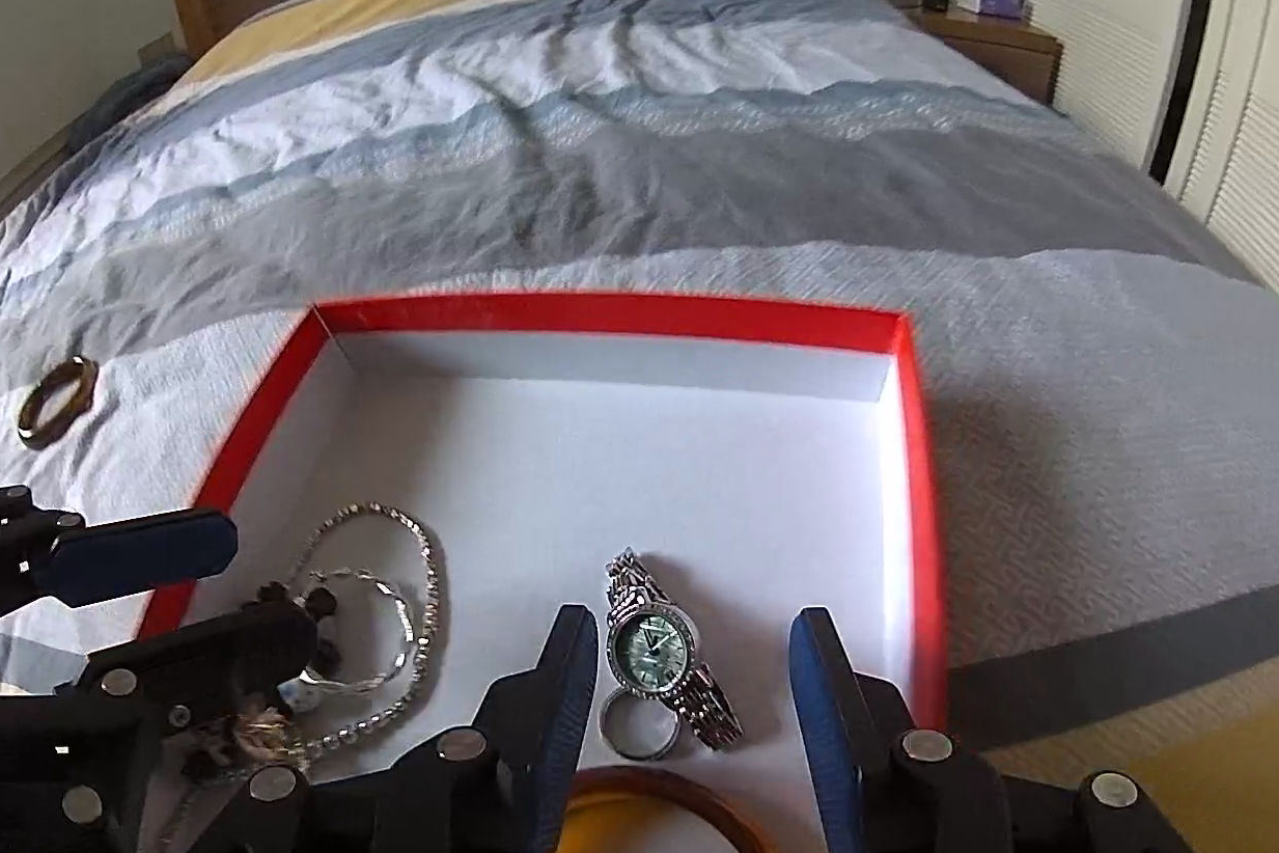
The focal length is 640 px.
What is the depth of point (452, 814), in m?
0.06
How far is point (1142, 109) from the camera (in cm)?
90.5
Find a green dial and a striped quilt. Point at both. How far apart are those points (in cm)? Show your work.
Green dial: at (652, 654), depth ≈ 14.7 cm
Striped quilt: at (1199, 588), depth ≈ 14.6 cm
Gap across the image ≈ 16.3 cm
Depth gap = 14.7 - 14.6 = 0.1 cm
Straight-line distance = √(gap across the image² + depth gap²) = √(16.3² + 0.1²) = 16.3 cm
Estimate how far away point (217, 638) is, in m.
0.09
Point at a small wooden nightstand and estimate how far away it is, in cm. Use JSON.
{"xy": [1009, 50], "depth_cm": 112.4}
